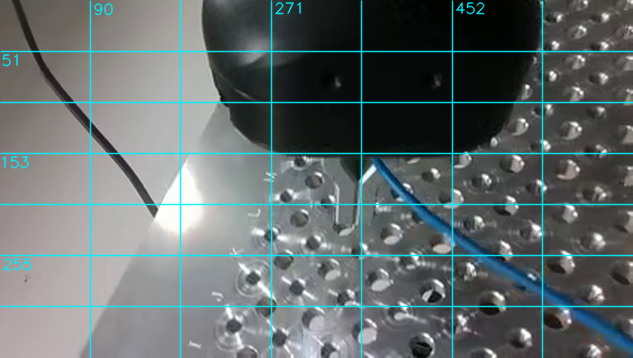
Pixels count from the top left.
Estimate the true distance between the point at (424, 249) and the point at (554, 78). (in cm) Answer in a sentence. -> The point at (424, 249) and the point at (554, 78) are 10.1 centimeters apart.
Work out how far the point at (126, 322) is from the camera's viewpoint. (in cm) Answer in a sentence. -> Along the camera's viewing axis, the point at (126, 322) is 19.0 centimeters out.
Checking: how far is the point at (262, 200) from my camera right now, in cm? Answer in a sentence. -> The range from the camera to the point at (262, 200) is 20.6 centimeters.
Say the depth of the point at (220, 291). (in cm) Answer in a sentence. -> The distance from the camera to the point at (220, 291) is 18.7 centimeters.
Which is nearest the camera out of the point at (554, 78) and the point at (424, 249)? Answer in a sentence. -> Checking the point at (554, 78) against the point at (424, 249), the one with less depth is the point at (424, 249).
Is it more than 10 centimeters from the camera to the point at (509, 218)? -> yep
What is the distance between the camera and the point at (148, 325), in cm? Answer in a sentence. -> From the lens, the point at (148, 325) is about 18.6 centimeters away.
